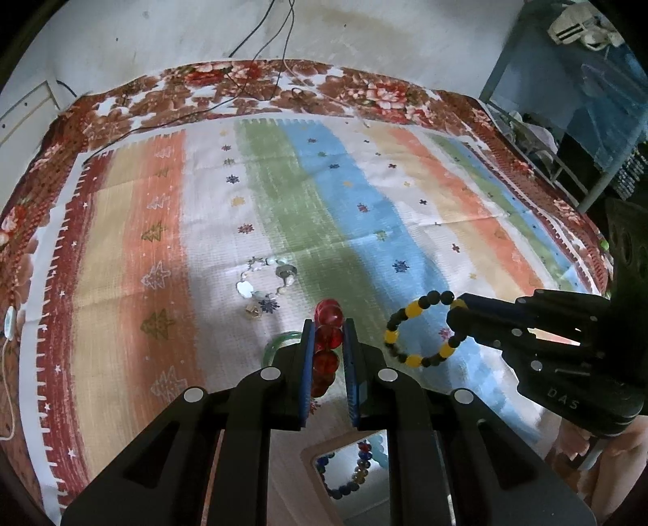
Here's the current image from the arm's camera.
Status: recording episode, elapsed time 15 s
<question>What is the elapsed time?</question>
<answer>15 s</answer>
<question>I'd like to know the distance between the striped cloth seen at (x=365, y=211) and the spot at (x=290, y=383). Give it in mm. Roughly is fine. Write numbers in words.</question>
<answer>Three hundred fifty-eight millimetres.</answer>
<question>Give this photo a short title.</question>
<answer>Robot grippers handling beaded bracelets</answer>
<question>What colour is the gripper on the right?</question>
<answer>The gripper on the right is black.</answer>
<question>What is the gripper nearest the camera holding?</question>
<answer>It is holding a red beaded bracelet between its fingers.</answer>
